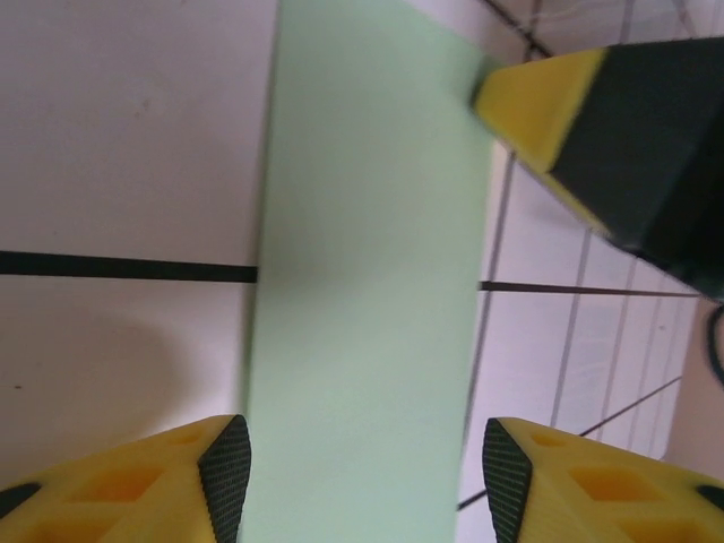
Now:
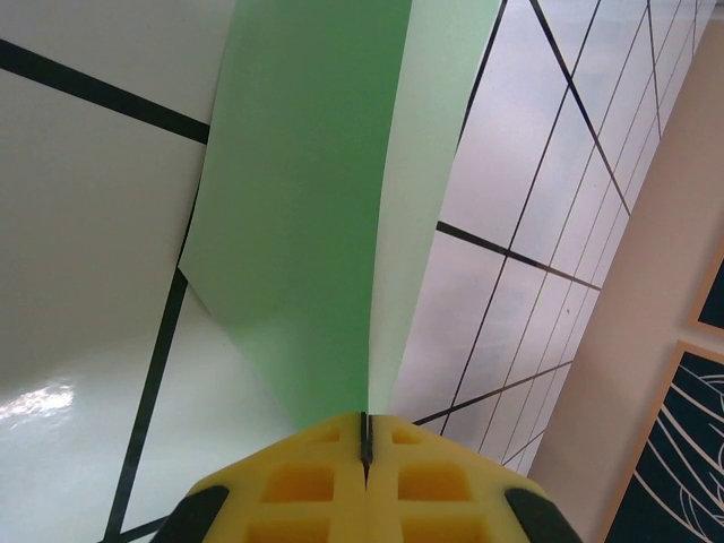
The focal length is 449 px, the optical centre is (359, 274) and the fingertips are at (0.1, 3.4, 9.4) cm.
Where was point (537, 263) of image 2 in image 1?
[613, 290]
